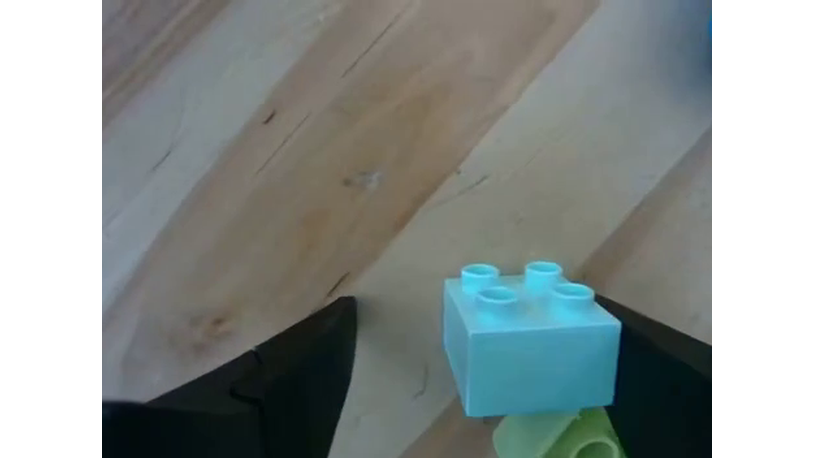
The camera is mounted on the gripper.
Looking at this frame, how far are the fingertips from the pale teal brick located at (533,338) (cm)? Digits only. 3.1
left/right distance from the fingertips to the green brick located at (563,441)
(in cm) 2.1 right
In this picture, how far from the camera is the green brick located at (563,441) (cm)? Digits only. 10.0
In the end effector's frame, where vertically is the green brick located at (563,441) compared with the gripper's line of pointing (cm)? 2.4 down
